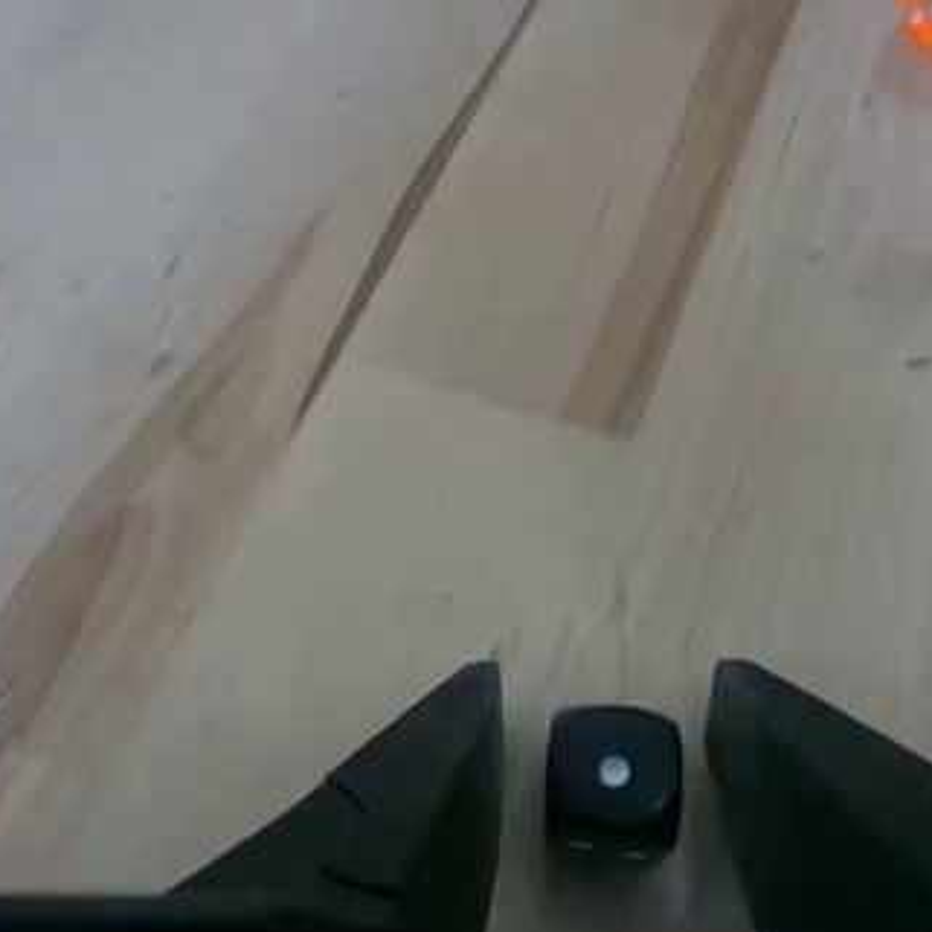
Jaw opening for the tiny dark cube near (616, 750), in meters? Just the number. 0.014
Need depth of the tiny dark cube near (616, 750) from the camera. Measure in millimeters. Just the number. 96
